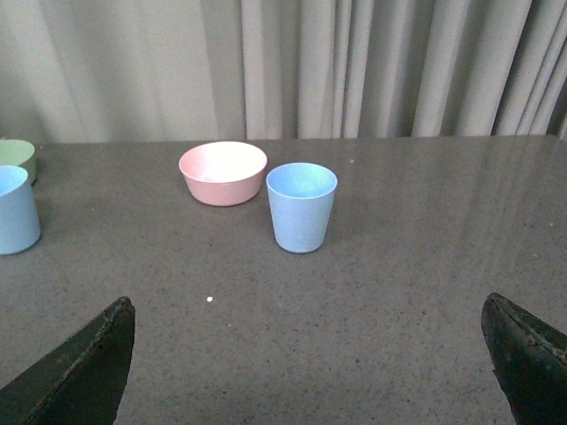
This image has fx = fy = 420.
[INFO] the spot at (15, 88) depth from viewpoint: 0.68 m.
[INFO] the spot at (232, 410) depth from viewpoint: 0.32 m.
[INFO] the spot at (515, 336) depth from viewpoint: 0.09 m.
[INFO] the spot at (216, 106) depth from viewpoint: 0.70 m.
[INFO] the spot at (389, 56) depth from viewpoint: 0.67 m.
